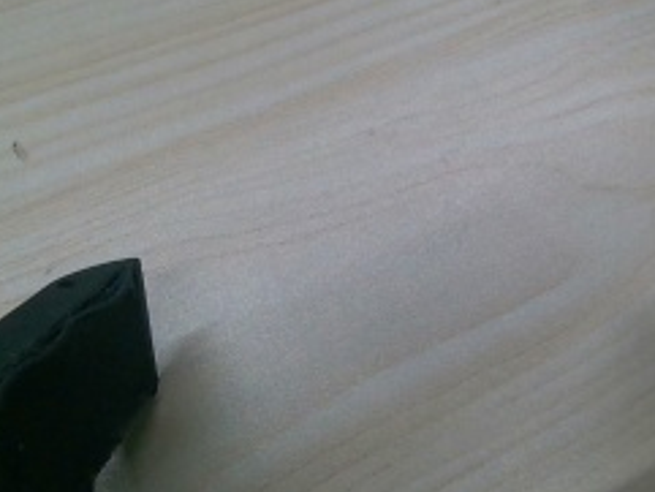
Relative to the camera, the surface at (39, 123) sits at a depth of 12.7 centimetres.
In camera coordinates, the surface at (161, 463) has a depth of 9.4 centimetres.
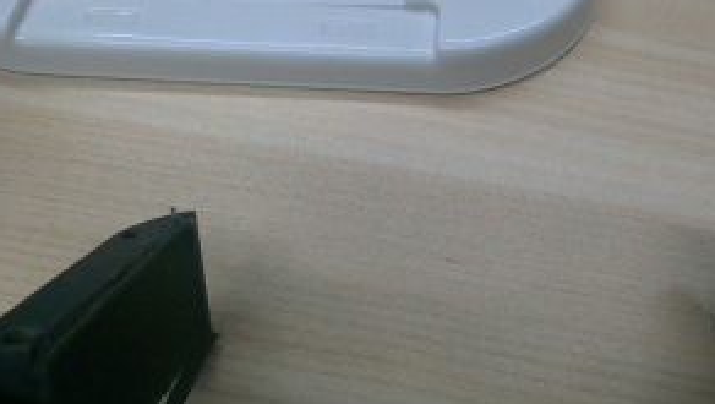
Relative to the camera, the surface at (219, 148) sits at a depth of 11.9 centimetres.
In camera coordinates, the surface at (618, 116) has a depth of 11.3 centimetres.
